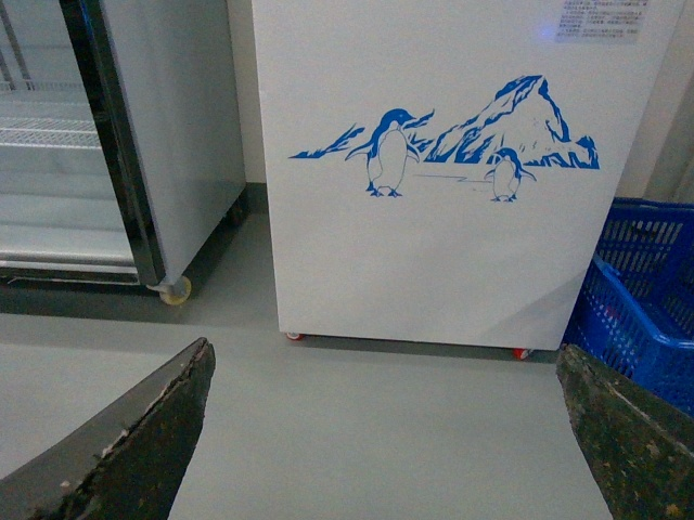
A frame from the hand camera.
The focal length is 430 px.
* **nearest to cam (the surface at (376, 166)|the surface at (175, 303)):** surface at (376, 166)
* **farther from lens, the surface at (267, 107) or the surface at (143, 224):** surface at (143, 224)
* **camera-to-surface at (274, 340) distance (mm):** 816
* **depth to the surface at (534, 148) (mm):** 578
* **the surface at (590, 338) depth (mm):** 709
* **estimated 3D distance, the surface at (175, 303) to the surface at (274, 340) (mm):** 229
